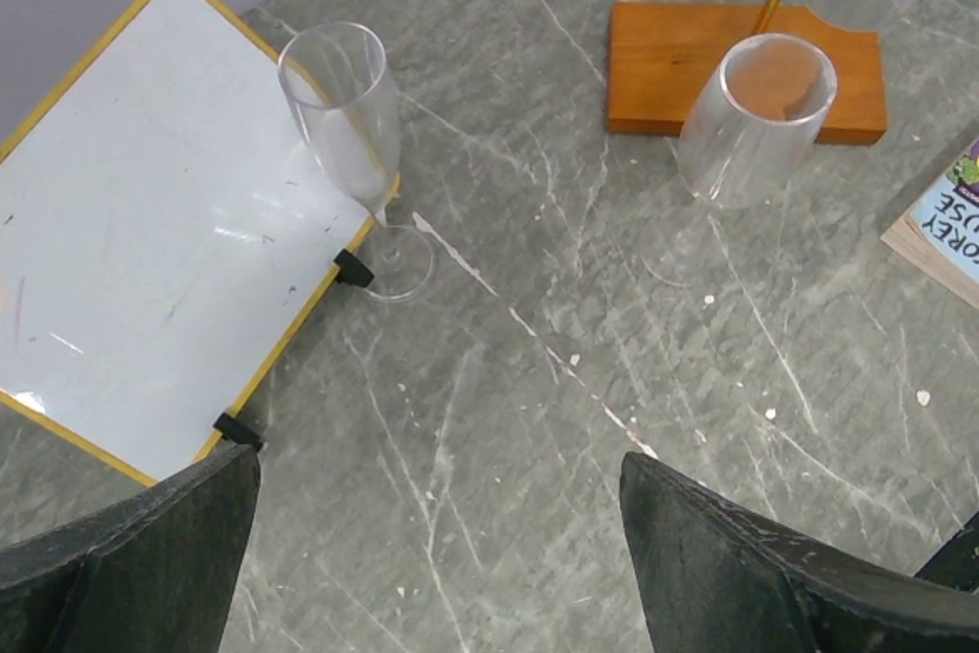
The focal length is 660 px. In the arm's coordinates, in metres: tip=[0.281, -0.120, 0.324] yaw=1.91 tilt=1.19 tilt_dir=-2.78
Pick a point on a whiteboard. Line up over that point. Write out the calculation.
Whiteboard: at (122, 278)
Where the gripper would land: (480, 555)
Gap right in the picture ≈ -0.231 m
Gap up in the picture ≈ 0.169 m
Picture right, in the arm's axes = (cos(yaw), sin(yaw)) = (cos(1.91), sin(1.91)) = (-0.333, 0.943)
Picture up, in the arm's axes = (-sin(yaw), cos(yaw)) = (-0.943, -0.333)
Move = gap right × picture right + gap up × picture up = -0.231 × (-0.333, 0.943) + 0.169 × (-0.943, -0.333) = (-0.082, -0.274) m
New position = tip + move = (0.281, -0.120) + (-0.082, -0.274) = (0.199, -0.394) m
Distance to move = √((-0.082)² + (-0.274)²) = 0.286 m
Lined up before the move (within 0.02 m)? 0.286 ≥ 0.02, so no
